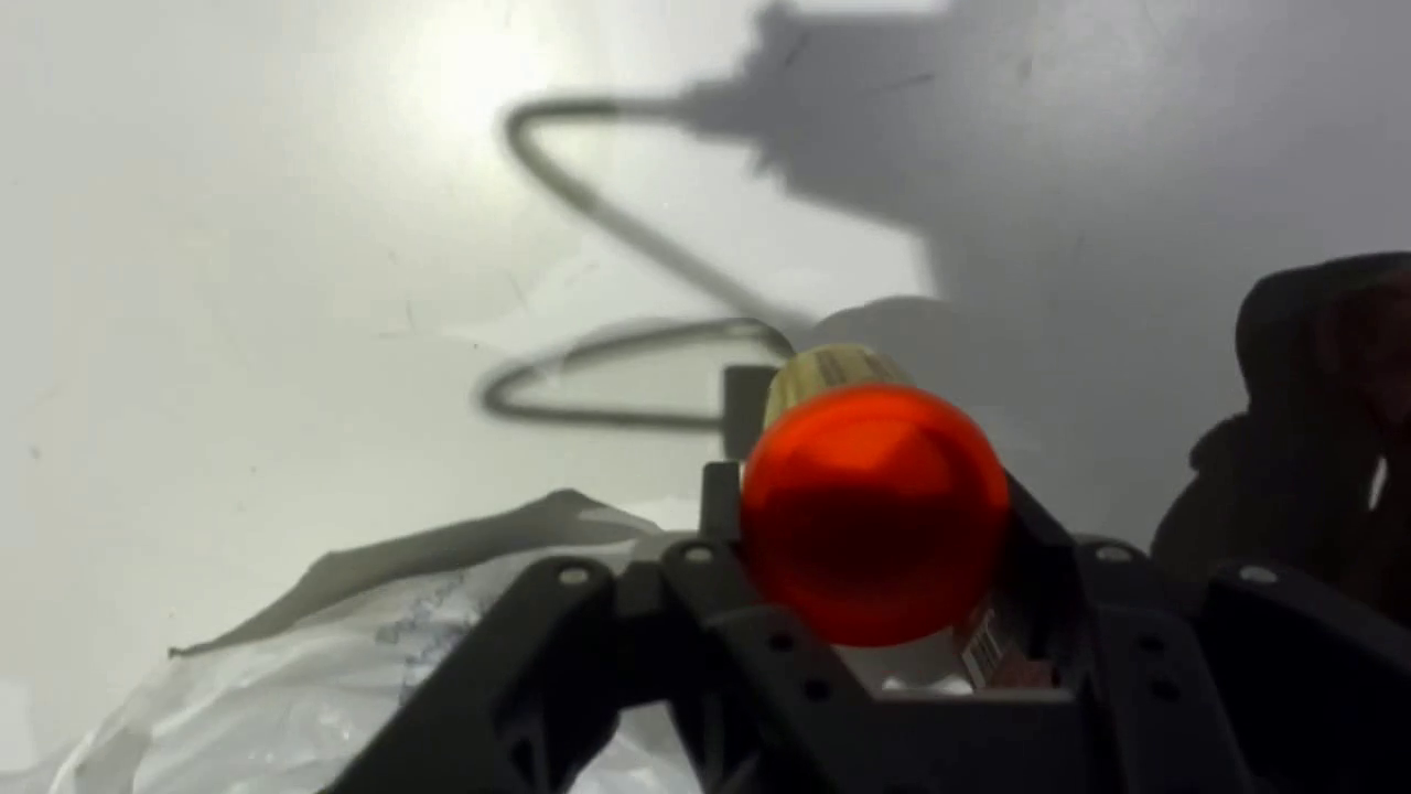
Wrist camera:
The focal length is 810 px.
[request] Confirm or deny: the orange-red lid is wider than 2.3 cm.
[reply] yes
[request] Give the depth of the orange-red lid relative to the camera.
[reply] 14.6 cm
